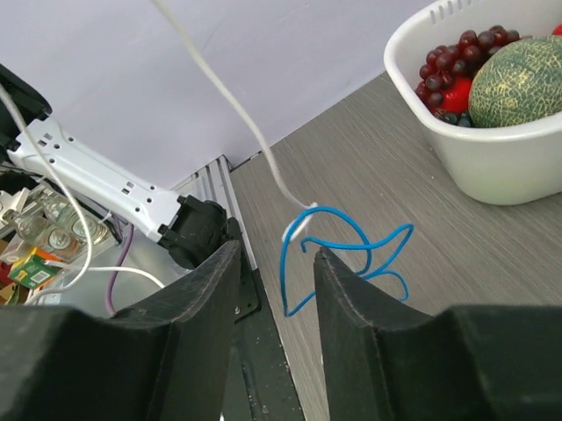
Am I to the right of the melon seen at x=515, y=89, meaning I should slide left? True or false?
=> False
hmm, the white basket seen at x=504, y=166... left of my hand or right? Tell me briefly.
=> For alignment with the white basket seen at x=504, y=166, the direction of travel is right.
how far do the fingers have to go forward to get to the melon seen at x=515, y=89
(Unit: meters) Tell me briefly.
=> The gripper's remaining advance to be level with the melon seen at x=515, y=89 is 0.248 meters.
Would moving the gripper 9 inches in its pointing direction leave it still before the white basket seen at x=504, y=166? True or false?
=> False
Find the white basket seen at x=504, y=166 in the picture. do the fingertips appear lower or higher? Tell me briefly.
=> The fingertips are lower in the picture.
